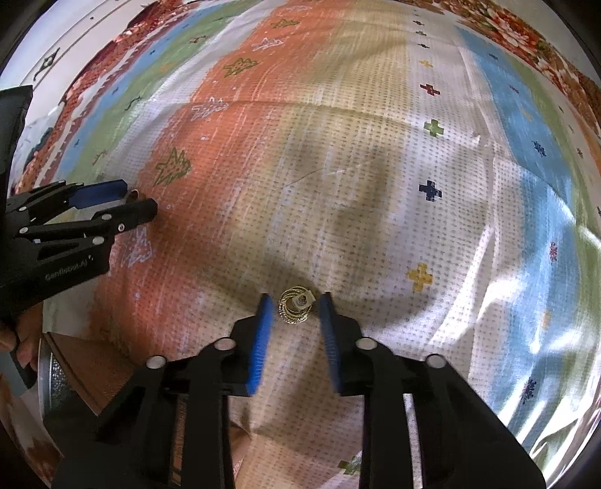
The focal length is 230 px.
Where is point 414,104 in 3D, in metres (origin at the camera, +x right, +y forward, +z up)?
(0.093, 0.144, 0.114)

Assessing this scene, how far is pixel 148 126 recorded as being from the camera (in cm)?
17.7

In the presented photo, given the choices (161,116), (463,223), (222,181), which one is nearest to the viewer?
(463,223)

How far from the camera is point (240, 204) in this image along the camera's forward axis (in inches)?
5.55

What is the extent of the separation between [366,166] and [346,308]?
8.8 cm

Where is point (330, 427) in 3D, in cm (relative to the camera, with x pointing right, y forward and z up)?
(1.7, 9.6, -9.7)

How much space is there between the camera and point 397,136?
13.9 centimetres

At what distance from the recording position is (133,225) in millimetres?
124

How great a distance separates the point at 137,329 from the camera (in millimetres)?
127

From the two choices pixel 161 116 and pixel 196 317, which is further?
pixel 161 116

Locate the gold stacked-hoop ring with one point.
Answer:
(296, 309)

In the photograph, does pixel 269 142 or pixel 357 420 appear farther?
pixel 269 142

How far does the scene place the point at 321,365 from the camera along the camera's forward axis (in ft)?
0.360

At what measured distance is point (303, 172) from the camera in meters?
0.142

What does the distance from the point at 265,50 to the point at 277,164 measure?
17.6cm

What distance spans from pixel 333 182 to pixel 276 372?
115 mm

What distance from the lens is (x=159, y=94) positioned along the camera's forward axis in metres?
0.192

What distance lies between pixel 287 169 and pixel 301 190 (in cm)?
1.8
